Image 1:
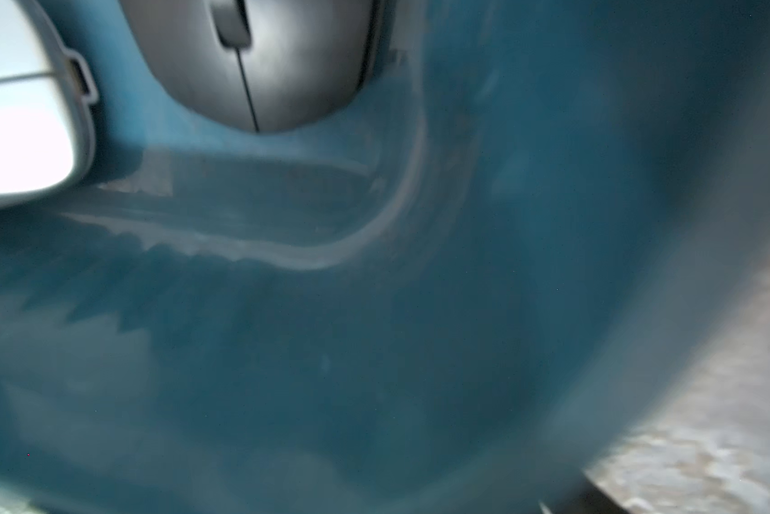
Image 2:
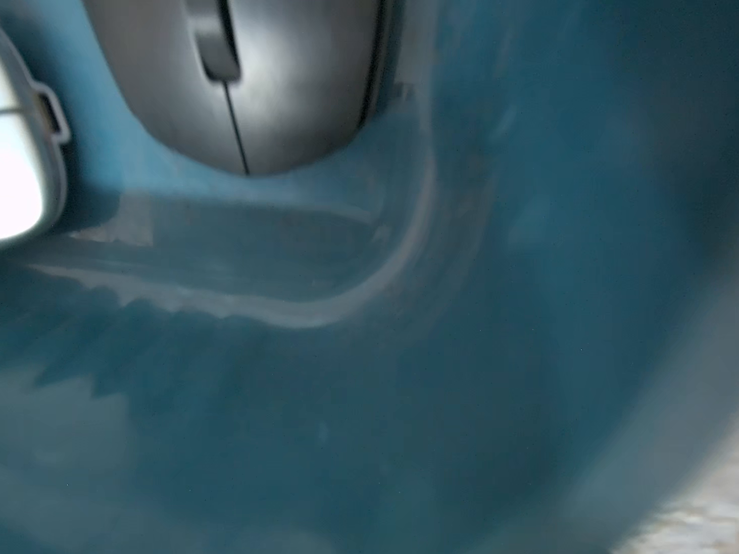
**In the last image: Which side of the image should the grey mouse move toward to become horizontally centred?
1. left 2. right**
2

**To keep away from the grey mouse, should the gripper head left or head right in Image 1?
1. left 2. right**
2

